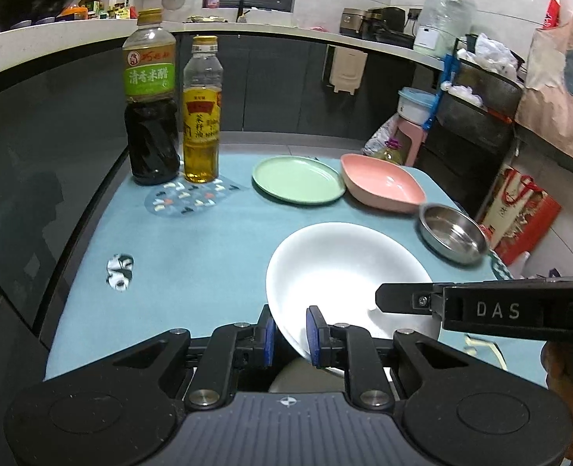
Depth comparison between the spot at <238, 115> and the spot at <319, 173>: which is farther? Answer: spot at <238, 115>
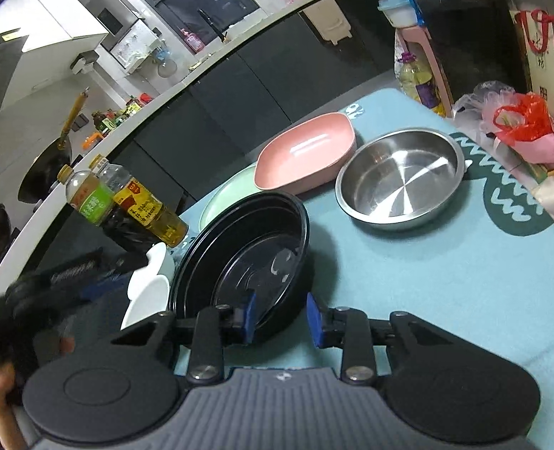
Depth comparison between the spot at <272, 78> and the spot at <248, 238>: which is farther? Answer: spot at <272, 78>
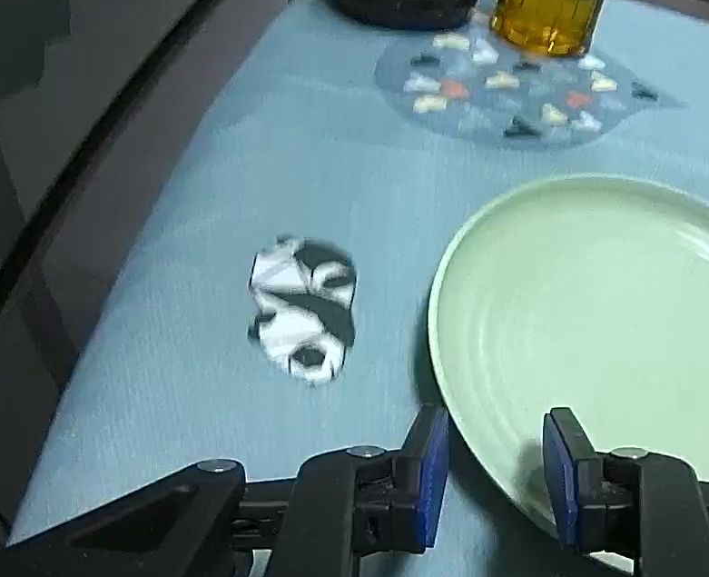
Depth comparison between the spot at <201, 349> and the spot at <222, 221>: which is farther? Answer: spot at <222, 221>
